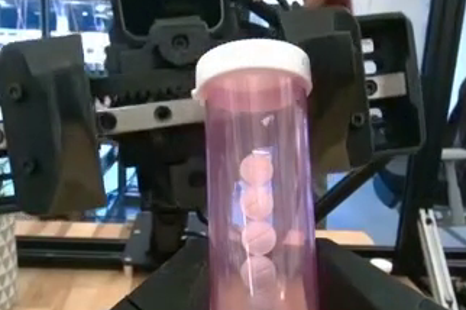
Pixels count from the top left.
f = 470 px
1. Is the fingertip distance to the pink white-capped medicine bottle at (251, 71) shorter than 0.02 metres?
no
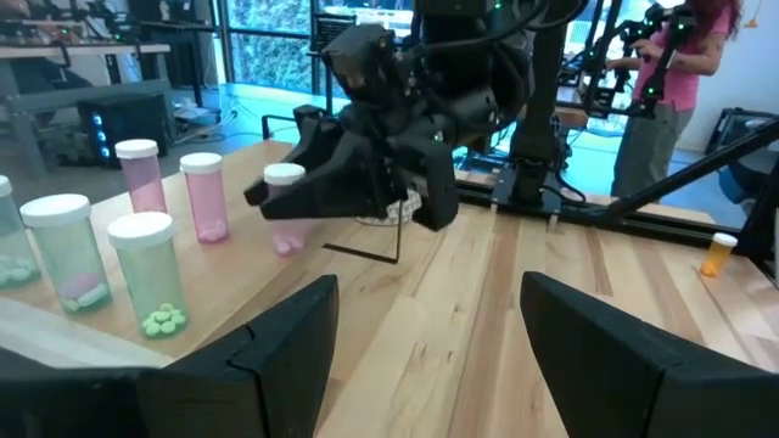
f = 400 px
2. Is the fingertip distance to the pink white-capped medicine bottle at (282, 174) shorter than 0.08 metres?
no
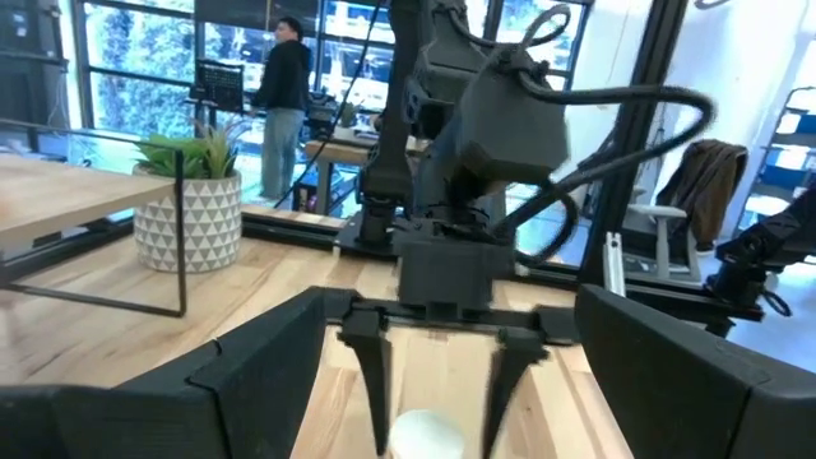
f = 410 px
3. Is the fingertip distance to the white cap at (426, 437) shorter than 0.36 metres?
yes
